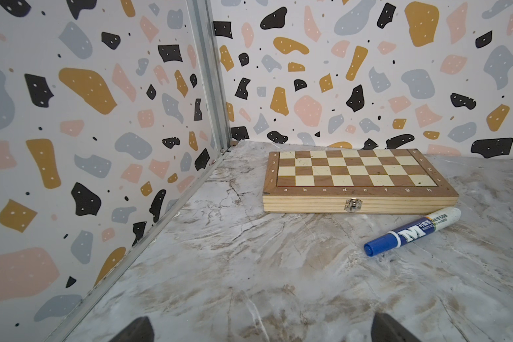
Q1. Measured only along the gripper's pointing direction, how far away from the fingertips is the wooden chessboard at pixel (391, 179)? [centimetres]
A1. about 21.8 cm

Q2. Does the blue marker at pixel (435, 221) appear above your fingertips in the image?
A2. yes

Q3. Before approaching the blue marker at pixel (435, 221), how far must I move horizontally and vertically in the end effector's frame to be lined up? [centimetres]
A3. right by 19.6 cm, down by 4.4 cm

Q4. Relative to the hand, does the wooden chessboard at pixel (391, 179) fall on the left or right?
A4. right

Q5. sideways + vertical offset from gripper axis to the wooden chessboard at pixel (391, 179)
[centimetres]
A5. right by 17.3 cm, down by 2.1 cm

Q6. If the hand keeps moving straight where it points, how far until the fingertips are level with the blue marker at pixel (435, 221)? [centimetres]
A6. about 15.3 cm

